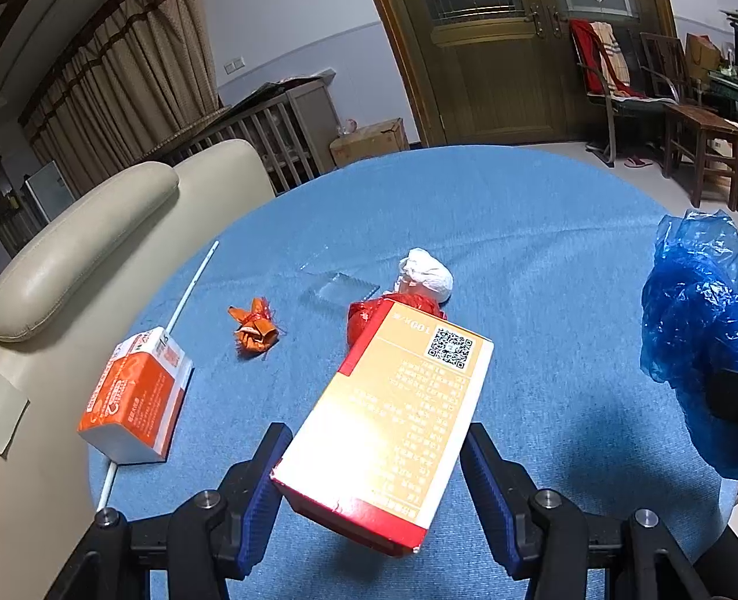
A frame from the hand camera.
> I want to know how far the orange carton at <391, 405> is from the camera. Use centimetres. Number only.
8.7
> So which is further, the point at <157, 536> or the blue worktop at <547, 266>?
blue worktop at <547, 266>
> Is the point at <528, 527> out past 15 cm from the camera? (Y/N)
N
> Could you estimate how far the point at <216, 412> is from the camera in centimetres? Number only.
31.8
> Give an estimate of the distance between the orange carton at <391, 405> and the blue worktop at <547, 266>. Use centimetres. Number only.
30.7
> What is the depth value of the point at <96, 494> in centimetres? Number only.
27.3
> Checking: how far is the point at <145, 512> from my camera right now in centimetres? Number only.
24.4
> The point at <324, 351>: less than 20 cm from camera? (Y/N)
N
